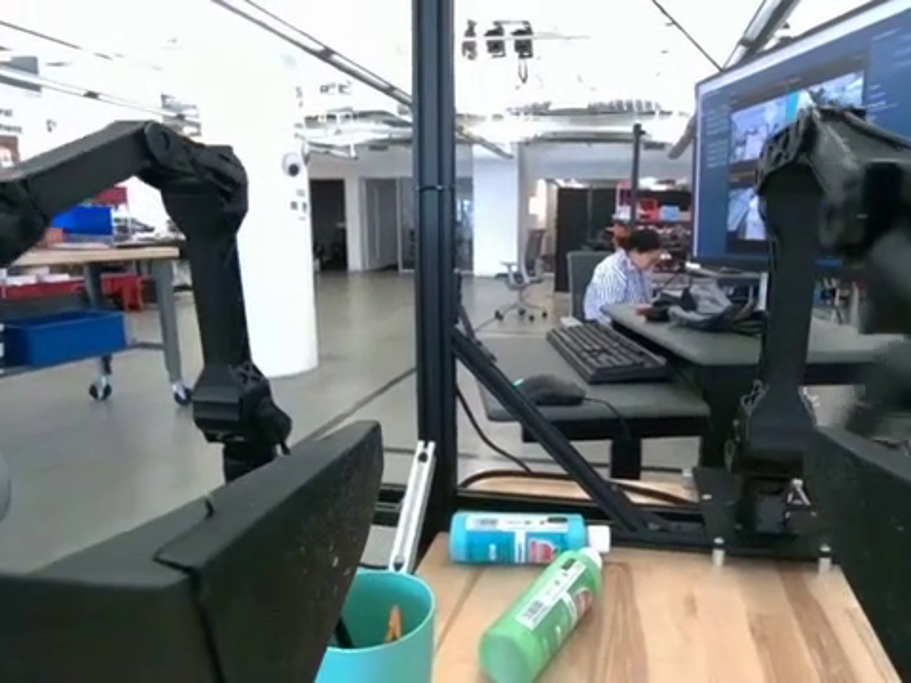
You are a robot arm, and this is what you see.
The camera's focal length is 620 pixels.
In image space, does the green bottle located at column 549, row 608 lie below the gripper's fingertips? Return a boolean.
true

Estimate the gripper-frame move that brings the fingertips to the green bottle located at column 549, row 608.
left 0.3 cm, then down 31.4 cm, then forward 29.0 cm

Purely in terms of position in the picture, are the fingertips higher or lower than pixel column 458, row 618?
higher

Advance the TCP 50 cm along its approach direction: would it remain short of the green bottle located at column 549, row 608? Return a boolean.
false

